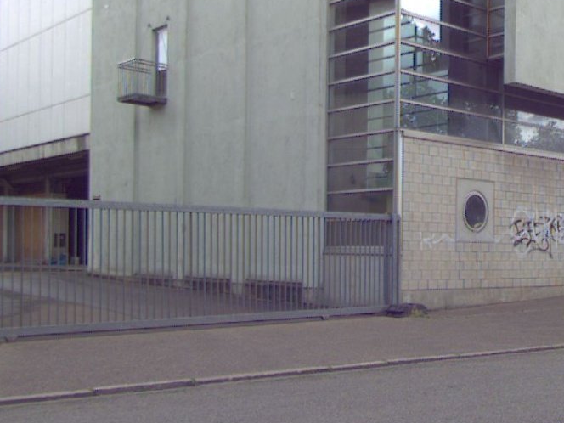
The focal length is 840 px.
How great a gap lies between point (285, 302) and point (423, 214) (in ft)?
11.4

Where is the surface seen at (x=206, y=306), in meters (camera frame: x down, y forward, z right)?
(1.83, 17.15, -1.46)

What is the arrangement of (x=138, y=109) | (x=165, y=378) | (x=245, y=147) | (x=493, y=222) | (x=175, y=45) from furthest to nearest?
(x=138, y=109) → (x=175, y=45) → (x=245, y=147) → (x=493, y=222) → (x=165, y=378)

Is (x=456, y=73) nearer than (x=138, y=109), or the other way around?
(x=456, y=73)

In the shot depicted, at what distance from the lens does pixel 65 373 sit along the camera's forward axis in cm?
973

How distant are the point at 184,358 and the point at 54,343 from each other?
2.23m

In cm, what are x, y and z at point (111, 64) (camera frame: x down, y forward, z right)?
(-443, 2761, -525)

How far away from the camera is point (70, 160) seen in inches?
1549

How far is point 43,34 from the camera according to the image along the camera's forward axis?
118 ft

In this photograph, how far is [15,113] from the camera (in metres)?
38.3

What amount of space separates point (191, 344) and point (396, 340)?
2936 mm

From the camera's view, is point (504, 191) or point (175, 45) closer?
point (504, 191)

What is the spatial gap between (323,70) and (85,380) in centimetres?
1160

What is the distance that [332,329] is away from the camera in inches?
528

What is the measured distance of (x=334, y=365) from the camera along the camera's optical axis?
395 inches

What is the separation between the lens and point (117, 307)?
649 inches

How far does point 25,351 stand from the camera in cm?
1103

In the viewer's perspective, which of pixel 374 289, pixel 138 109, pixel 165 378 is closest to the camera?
pixel 165 378

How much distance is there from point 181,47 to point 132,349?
14.3m

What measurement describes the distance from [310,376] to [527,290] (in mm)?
11709

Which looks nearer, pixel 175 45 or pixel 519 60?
pixel 519 60

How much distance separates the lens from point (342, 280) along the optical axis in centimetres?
1847

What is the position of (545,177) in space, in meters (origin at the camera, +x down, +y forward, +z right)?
(-0.85, 20.70, 6.75)
